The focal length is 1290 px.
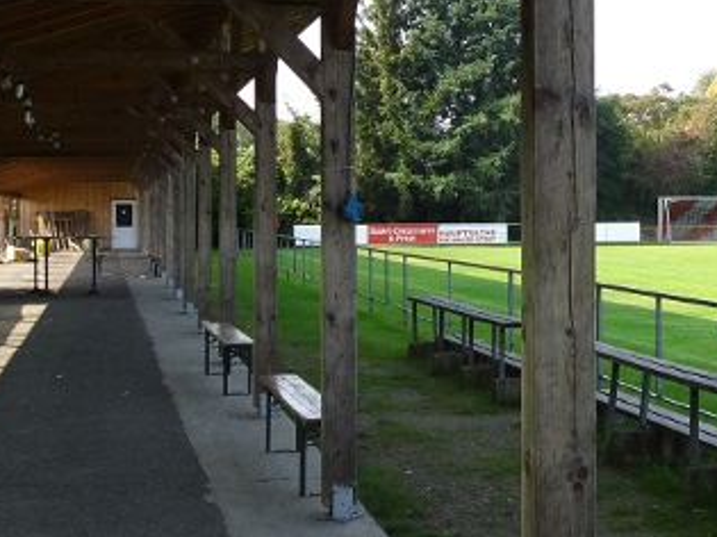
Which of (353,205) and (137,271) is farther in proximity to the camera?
(137,271)

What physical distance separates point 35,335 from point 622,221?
4072 centimetres

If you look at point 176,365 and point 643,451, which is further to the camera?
point 176,365

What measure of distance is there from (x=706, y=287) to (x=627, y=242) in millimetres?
28776

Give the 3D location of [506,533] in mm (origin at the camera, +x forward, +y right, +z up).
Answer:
(6549, 757, -1342)

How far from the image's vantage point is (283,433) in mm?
9537

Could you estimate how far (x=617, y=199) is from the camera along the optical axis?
55.4m

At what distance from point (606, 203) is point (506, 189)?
6380mm

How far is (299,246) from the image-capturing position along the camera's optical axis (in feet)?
113

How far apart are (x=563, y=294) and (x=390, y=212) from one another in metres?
48.8

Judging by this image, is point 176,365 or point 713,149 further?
point 713,149

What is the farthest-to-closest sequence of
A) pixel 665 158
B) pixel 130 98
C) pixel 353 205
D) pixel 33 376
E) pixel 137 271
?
pixel 665 158
pixel 137 271
pixel 130 98
pixel 33 376
pixel 353 205

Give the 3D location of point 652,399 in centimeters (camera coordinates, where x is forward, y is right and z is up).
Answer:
(853, 198, -88)

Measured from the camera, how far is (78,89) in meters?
17.2

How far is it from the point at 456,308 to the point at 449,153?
1537 inches

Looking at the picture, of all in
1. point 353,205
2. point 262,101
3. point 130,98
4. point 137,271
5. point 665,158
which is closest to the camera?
point 353,205

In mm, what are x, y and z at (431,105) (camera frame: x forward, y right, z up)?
(51795, 2976, 6585)

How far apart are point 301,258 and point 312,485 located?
70.5ft

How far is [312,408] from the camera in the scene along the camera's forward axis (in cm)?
761

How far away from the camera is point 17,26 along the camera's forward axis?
483 inches

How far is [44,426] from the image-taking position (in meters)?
9.98

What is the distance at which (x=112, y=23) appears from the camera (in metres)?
13.7

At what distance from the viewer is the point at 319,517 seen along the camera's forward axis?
270 inches
